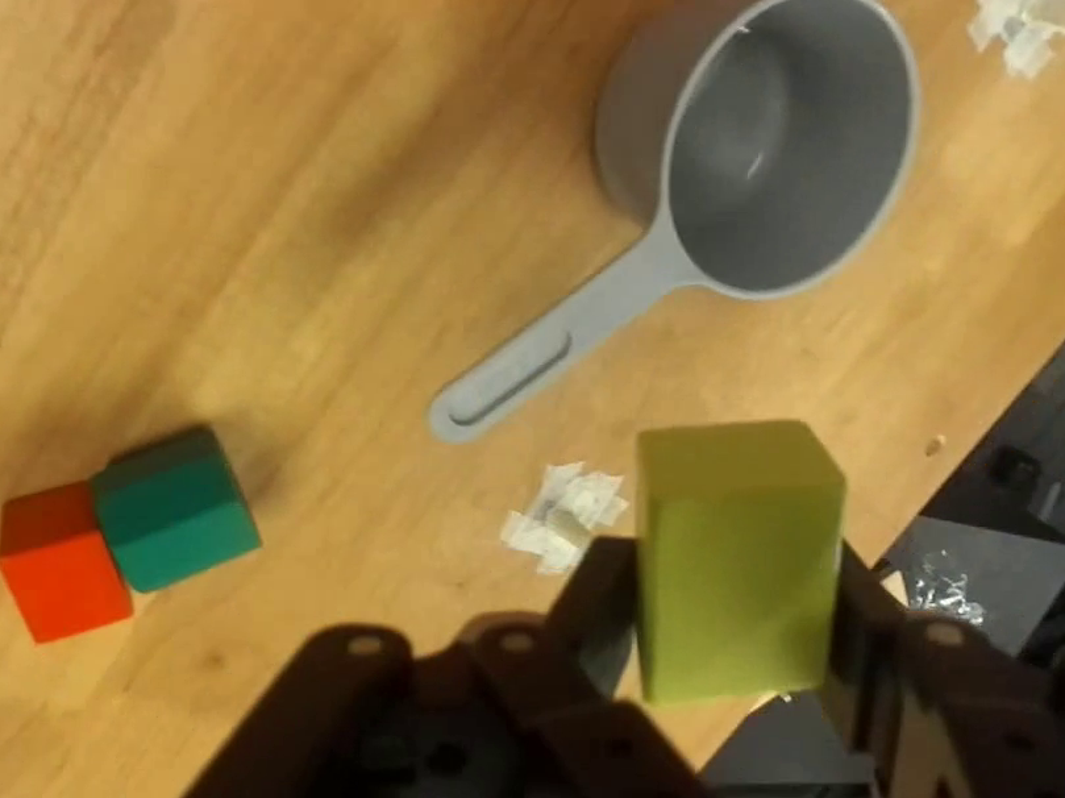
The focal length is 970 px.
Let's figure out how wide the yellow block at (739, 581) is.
2.9cm

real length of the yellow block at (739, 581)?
4.2cm

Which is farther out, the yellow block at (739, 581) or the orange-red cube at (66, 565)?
The orange-red cube

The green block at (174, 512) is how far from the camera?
27.8cm

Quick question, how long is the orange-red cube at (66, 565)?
4.4cm

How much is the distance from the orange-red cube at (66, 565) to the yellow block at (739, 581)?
20.9cm

